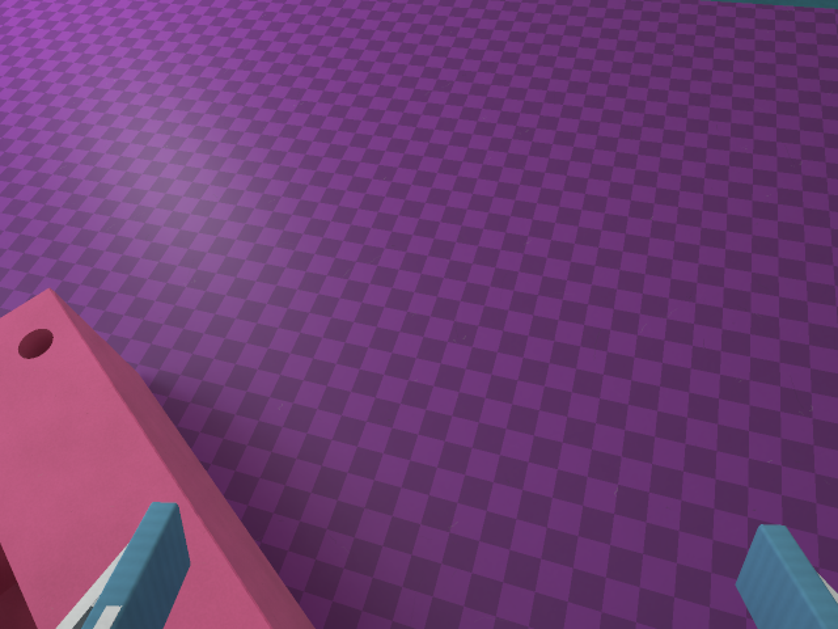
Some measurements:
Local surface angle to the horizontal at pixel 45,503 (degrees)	0
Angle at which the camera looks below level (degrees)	56
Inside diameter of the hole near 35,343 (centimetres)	1.4
